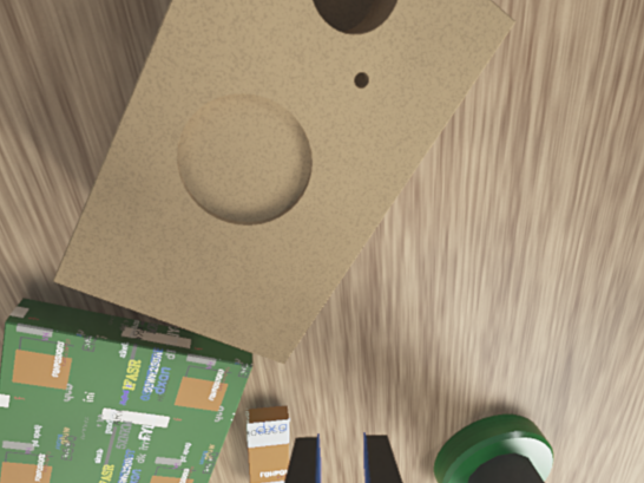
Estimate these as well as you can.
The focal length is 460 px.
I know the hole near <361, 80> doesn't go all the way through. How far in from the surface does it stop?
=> ~0.6 centimeters
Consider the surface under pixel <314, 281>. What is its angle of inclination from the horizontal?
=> ~0°
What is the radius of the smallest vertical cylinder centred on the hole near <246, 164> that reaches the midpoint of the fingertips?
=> ~7.7 centimeters
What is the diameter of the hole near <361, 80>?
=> ~0.5 centimeters
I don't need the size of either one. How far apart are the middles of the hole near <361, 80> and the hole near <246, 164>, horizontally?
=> ~4.5 centimeters
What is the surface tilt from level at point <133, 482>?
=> ~0°
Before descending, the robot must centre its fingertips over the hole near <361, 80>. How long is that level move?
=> ~10.0 centimeters
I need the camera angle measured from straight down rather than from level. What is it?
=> ~27°
